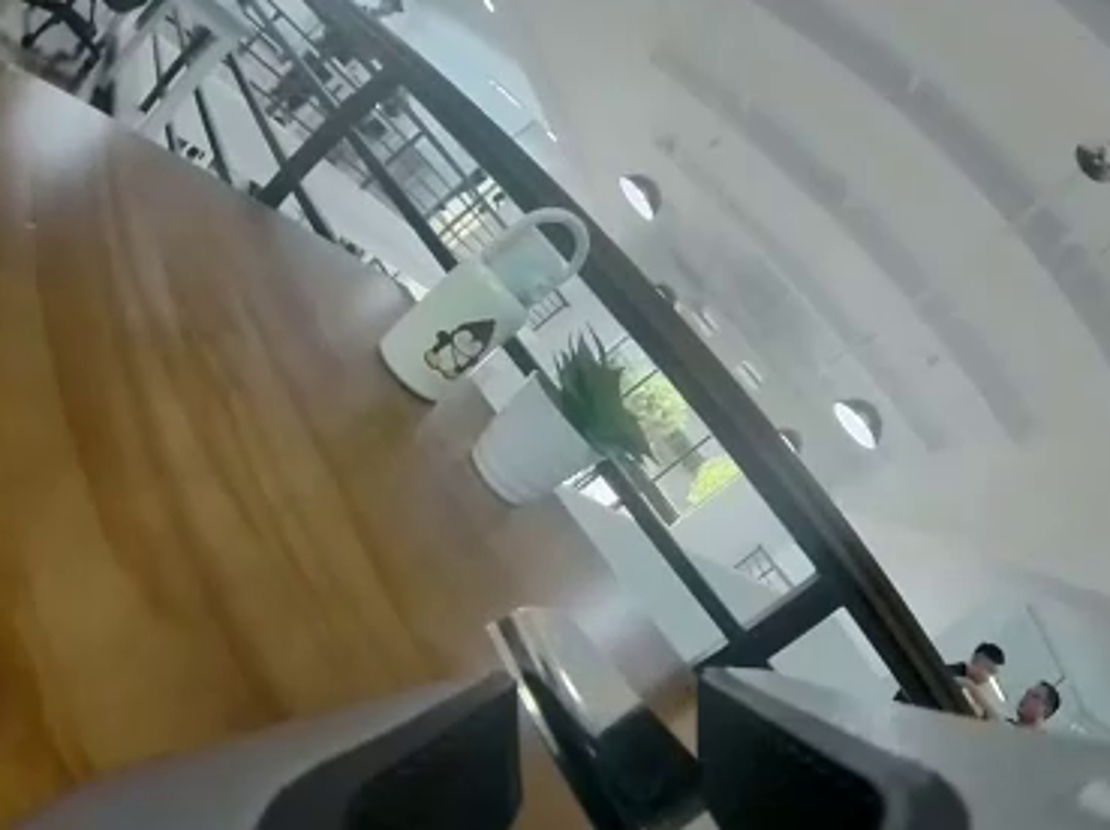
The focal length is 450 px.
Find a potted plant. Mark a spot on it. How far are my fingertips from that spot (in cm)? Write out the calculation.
Where the fingertips would meet: at (639, 662), depth ≈ 11.0 cm
Potted plant: at (551, 431), depth ≈ 37.7 cm
Forward = object depth - fingertip depth = 37.7 - 11.0 = 26.7 cm
Right of the fingertips ≈ -5.5 cm
Down from the fingertips ≈ -7.1 cm
Distance = √(forward² + right² + down²) = √(26.7² + (-5.5)² + (-7.1)²) = 28.2 cm
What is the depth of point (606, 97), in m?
3.913
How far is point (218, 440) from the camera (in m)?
0.170
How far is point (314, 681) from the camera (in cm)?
14.1
